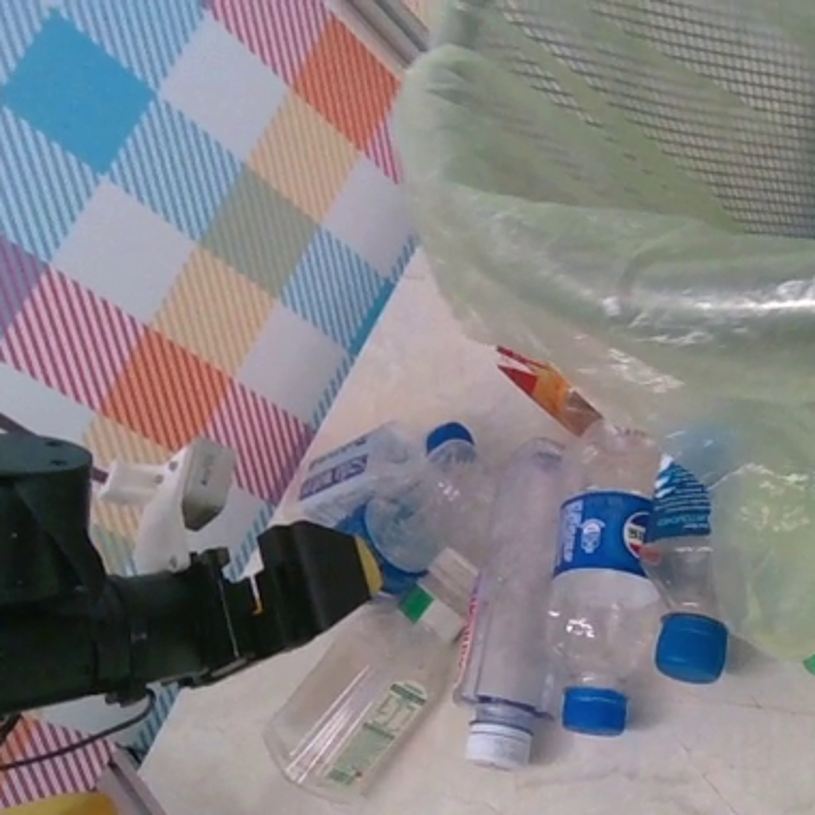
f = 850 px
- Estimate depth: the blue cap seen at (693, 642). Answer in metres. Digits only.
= 0.366
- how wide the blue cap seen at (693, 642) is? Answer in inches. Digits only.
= 1.2
